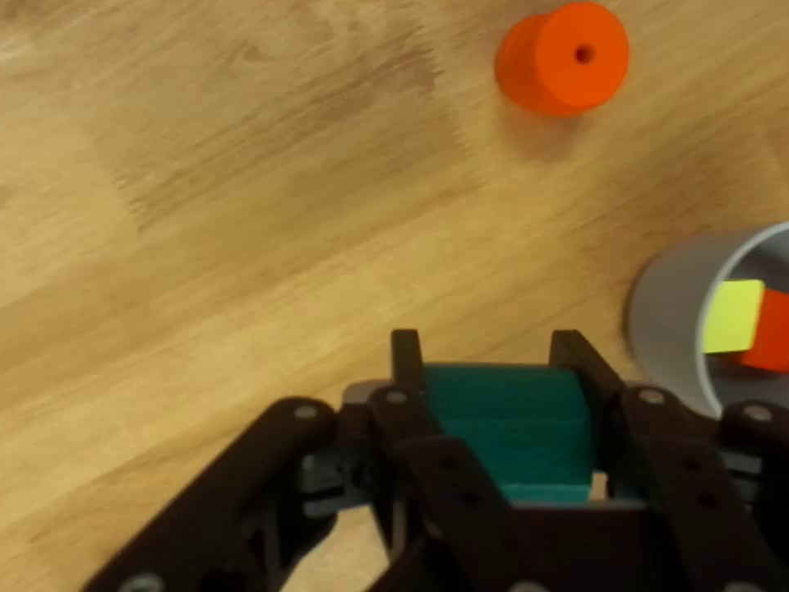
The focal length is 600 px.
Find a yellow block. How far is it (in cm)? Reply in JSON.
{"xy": [729, 331], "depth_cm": 24.5}
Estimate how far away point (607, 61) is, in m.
0.214
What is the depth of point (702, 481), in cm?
9.3
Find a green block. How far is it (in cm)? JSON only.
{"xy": [509, 408], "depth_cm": 14.4}
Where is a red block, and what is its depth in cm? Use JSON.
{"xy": [777, 352], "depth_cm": 25.2}
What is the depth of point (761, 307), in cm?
24.6
